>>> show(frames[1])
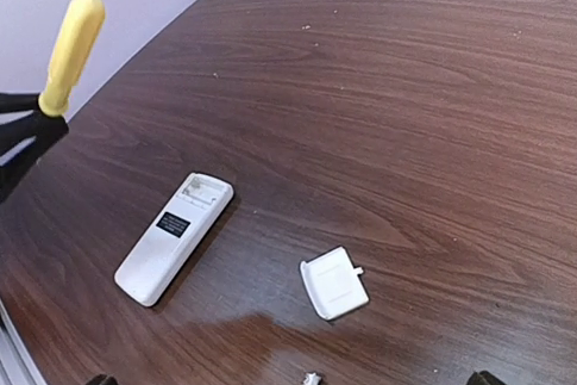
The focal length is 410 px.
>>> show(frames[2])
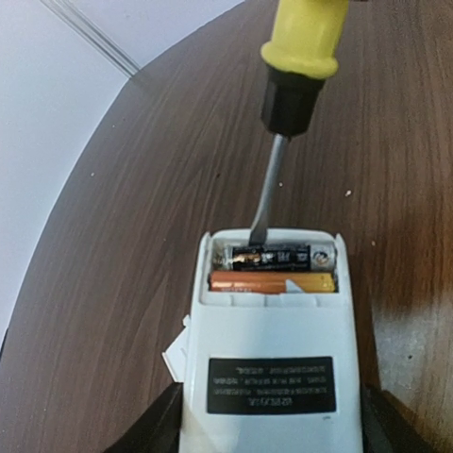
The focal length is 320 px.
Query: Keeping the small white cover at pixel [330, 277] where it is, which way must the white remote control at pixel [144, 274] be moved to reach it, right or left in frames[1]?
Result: right
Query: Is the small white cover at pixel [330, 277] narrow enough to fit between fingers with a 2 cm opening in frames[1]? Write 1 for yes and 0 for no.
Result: 0
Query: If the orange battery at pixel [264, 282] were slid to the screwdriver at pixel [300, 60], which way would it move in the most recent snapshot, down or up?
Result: up
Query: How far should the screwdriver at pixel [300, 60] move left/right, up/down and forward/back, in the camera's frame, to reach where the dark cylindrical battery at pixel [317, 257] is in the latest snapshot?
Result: right 1.1 cm, down 4.7 cm, forward 5.2 cm
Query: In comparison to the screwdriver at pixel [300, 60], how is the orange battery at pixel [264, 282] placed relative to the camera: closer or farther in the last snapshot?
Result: farther
